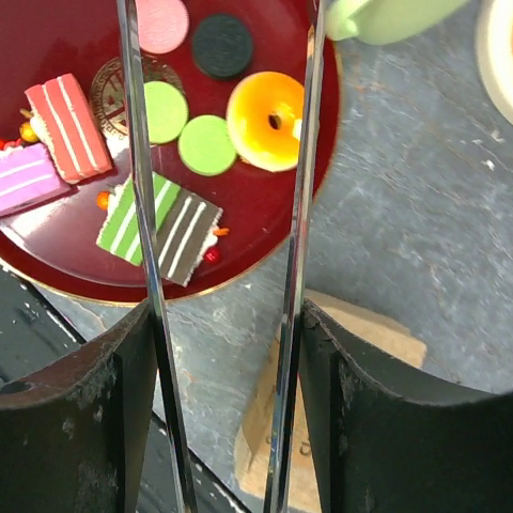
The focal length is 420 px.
- left or right for the orange iced donut at (x=266, y=102)
- With the gripper as reference, the orange iced donut at (x=266, y=102) sits to the right.
- how far to the pink macaron at (x=164, y=18) from the fingertips
In millimetres, please.
- The gap from the gripper tips to the pink macaron at (x=164, y=18) is around 251 mm.
- Quick sanity check: is the black cookie at (x=223, y=42) closer than 100 mm to the end effector tips?
- No.
- How far forward along the approach axis does the orange iced donut at (x=266, y=102) sit relative to the gripper's fingertips, in millimetres?
- The axial distance from the jaws to the orange iced donut at (x=266, y=102) is 189 mm.
